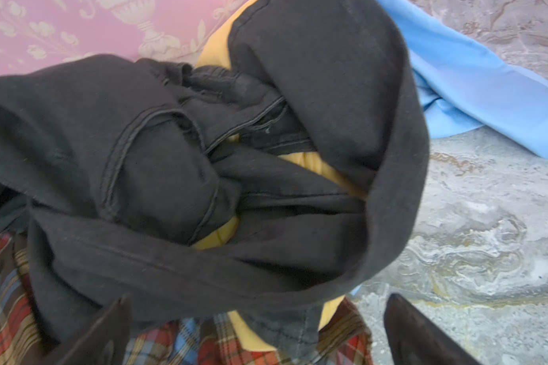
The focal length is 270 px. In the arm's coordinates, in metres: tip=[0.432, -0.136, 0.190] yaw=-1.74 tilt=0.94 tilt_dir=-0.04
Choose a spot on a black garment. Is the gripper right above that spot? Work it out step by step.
Black garment: at (168, 170)
Where the gripper would land: (273, 307)
Gap right in the image ≈ -0.069 m
Gap up in the image ≈ 0.077 m
Image right, in the arm's axes = (cos(yaw), sin(yaw)) = (cos(-1.74), sin(-1.74)) = (-0.168, -0.986)
Image up, in the arm's axes = (-sin(yaw), cos(yaw)) = (0.986, -0.168)
Move = gap right * image right + gap up * image up = -0.069 * (-0.168, -0.986) + 0.077 * (0.986, -0.168) = (0.088, 0.055) m
New position = tip + move = (0.432, -0.136) + (0.088, 0.055) = (0.520, -0.081) m
Distance to move = sqrt(0.088^2 + 0.055^2) = 0.104 m
Lined up (within 0.02 m)? 0.104 >= 0.02, so no
